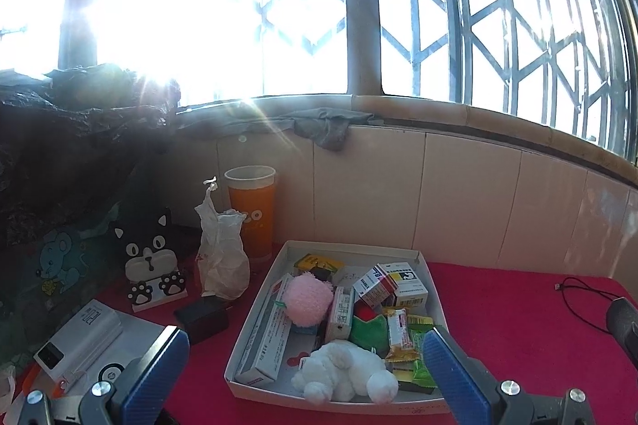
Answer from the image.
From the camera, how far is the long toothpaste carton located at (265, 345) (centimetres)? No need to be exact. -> Around 29cm.
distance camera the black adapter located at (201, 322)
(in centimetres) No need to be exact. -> Around 34cm.
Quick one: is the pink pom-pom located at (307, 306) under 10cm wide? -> yes
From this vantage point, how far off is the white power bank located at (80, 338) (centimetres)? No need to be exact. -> Approximately 28cm.
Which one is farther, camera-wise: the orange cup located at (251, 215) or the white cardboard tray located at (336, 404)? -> I'd go with the orange cup.
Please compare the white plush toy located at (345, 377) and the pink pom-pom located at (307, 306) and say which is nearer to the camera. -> The white plush toy, I think.
